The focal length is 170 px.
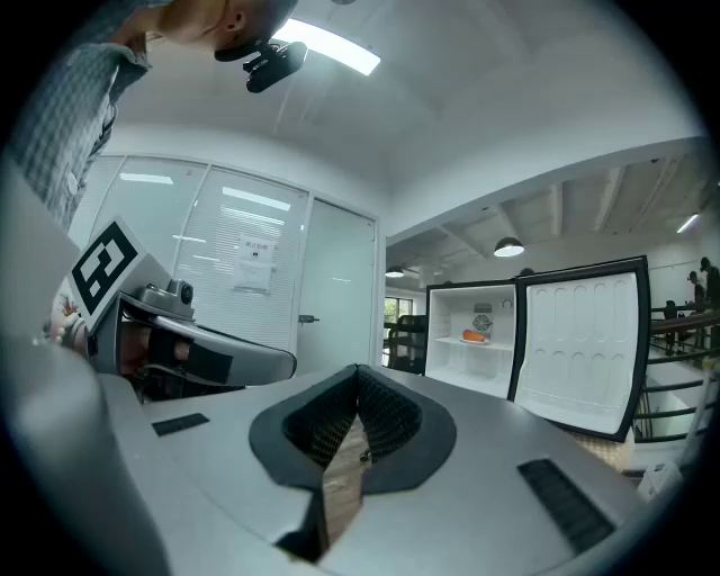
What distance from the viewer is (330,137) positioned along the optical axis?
6.400 feet

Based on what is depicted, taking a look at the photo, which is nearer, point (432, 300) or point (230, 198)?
point (432, 300)

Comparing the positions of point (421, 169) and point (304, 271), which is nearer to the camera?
point (304, 271)

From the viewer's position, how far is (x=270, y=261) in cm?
144.6

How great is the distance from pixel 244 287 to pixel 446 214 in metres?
2.069

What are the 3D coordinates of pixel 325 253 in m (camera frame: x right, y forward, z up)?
(-0.365, 1.785, 0.325)

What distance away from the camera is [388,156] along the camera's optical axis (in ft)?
8.369

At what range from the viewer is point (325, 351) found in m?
1.669

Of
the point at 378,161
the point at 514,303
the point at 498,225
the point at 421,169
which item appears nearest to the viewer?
the point at 514,303

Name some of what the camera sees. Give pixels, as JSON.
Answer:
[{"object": "orange food", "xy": [479, 335]}]

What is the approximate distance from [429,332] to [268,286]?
1.345m

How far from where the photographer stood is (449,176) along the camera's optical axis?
1.550 metres

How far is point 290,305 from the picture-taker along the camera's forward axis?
1.521 m

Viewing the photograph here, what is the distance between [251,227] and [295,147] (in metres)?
1.197

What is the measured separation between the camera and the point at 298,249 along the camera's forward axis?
1608 millimetres

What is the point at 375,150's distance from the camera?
94.54 inches

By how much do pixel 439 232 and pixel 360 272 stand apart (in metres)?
2.562

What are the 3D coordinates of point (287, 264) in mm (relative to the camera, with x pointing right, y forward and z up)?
(-686, 1536, 180)
